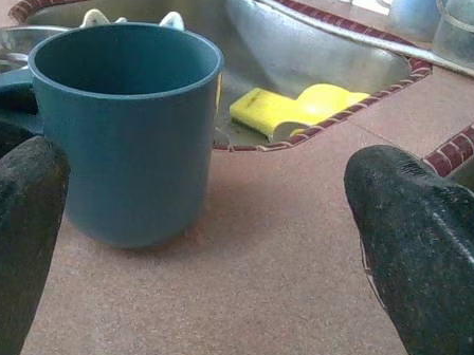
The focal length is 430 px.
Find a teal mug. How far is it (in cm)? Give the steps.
Location: (127, 76)
Edges: (59, 35), (202, 202)
Size in pixels = √((202 − 59)² + (202 − 35)²) = 220 px
True size ≈ 10.8 cm
Depth = focal length × true size ÷ size in pixels = 430 × 10.8 ÷ 220 = 21.1 cm
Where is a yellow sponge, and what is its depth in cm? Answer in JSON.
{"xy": [262, 110], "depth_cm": 59.1}
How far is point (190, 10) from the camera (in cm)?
68.3
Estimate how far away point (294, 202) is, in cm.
25.1
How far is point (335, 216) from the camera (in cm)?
24.2
